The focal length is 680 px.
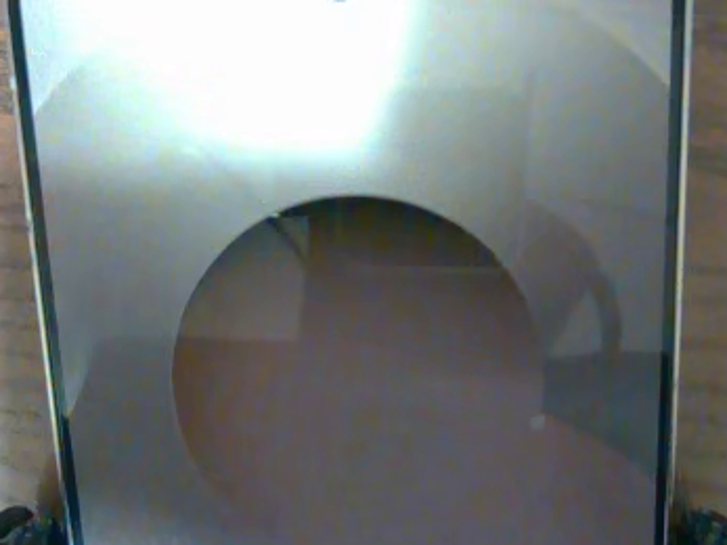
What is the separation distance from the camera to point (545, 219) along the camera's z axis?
83mm

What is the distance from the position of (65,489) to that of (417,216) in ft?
0.196

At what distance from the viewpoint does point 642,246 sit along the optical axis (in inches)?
3.29

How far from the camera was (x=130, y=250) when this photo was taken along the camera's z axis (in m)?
0.085

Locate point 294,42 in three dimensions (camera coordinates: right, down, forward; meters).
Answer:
(-0.008, -0.026, 0.080)

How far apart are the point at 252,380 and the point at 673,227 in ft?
0.183

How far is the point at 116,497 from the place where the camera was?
0.089 meters

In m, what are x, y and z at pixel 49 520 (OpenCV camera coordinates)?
(-0.044, 0.035, 0.093)

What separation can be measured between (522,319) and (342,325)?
2.3 cm

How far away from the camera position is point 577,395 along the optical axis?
0.283 feet

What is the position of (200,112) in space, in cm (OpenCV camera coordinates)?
(-1.9, -1.9, 8.2)

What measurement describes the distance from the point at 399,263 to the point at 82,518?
5.5cm

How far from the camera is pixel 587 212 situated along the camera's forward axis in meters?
0.083

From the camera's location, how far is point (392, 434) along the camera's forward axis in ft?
0.287

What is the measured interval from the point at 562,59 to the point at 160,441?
0.069 meters

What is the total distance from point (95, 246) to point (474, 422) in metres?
0.053

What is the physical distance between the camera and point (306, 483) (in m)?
0.089

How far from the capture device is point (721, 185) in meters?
0.088
